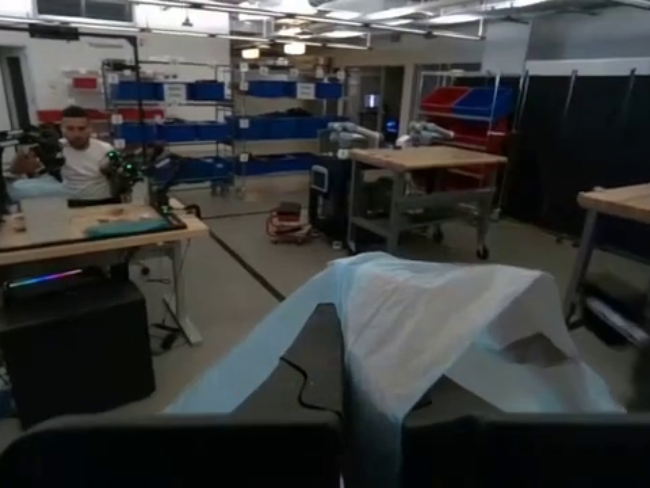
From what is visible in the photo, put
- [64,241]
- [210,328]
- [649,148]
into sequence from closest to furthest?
[64,241], [210,328], [649,148]

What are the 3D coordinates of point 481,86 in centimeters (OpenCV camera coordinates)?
(170.6, -172.4, 486.0)

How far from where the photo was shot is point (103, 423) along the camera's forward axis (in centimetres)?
3.4

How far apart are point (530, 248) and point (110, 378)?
147.52 inches

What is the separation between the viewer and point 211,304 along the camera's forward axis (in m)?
2.988

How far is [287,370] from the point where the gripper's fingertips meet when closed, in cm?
4.1

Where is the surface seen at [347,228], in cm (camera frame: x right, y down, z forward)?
(19.6, -13.9, 394.0)

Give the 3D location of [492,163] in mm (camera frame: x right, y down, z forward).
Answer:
(1345, -649, 3591)

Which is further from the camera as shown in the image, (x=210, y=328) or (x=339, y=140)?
(x=339, y=140)

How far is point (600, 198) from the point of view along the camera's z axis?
2.411 metres

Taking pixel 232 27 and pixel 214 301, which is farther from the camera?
pixel 232 27

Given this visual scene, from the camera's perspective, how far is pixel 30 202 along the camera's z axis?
197.4cm

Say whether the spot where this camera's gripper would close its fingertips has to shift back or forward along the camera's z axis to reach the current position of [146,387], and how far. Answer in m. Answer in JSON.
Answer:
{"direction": "forward", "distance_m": 1.978}

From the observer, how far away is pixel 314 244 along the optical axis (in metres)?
4.157

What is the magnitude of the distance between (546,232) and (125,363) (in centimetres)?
419.2

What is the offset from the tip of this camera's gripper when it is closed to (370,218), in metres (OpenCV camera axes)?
(0.388, -0.238, 3.750)

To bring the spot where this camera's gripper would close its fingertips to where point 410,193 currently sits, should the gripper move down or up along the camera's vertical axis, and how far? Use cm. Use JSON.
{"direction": "up", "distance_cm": 44.7}

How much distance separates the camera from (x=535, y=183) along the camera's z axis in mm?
4580

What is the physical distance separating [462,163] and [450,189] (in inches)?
19.30

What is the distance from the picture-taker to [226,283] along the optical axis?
3290 millimetres

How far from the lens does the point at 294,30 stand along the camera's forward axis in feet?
17.001

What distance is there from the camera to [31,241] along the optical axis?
1.904 meters

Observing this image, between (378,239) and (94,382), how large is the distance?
271.8 cm

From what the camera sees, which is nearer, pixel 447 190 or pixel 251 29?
pixel 447 190

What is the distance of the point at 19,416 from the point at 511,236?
13.968ft

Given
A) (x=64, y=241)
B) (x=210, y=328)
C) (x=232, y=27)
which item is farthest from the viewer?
(x=232, y=27)

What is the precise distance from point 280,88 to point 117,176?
3044 mm
